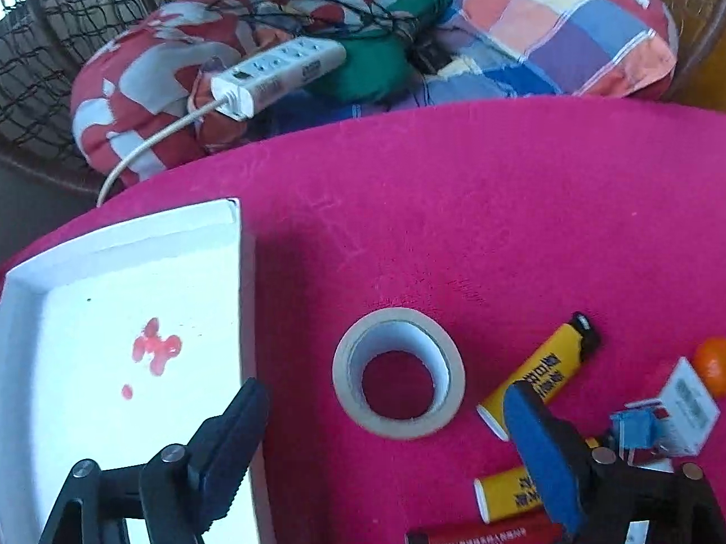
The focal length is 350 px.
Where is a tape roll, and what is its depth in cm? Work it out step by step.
Position in the image: (389, 329)
Endpoints: (333, 373), (464, 373)
Size in pixels = 464 - 333 = 131 px
Real size: about 4.8 cm
Distance = focal length * real size / size in pixels = 350 * 4.8 / 131 = 12.8 cm
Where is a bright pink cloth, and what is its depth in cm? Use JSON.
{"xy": [498, 217], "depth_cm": 20.1}
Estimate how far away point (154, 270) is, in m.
0.195
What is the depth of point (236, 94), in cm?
21.9
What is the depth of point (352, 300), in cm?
18.6
